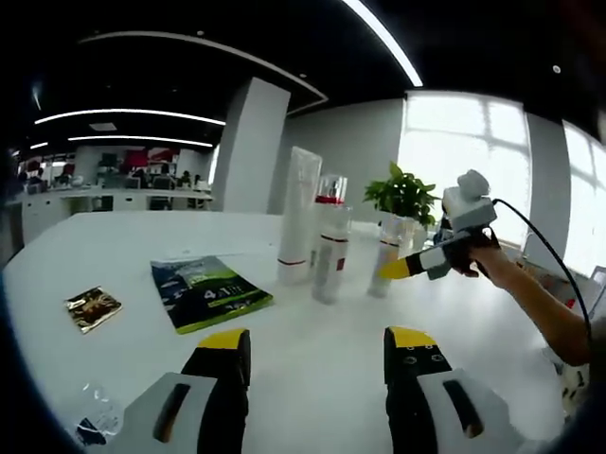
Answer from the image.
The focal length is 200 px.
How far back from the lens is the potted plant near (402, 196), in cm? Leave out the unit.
82.0
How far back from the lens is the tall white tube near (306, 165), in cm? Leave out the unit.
25.0
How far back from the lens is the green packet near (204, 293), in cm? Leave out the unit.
20.0
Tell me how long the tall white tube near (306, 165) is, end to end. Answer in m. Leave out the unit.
0.180
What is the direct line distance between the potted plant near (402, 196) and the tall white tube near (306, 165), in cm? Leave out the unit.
70.9
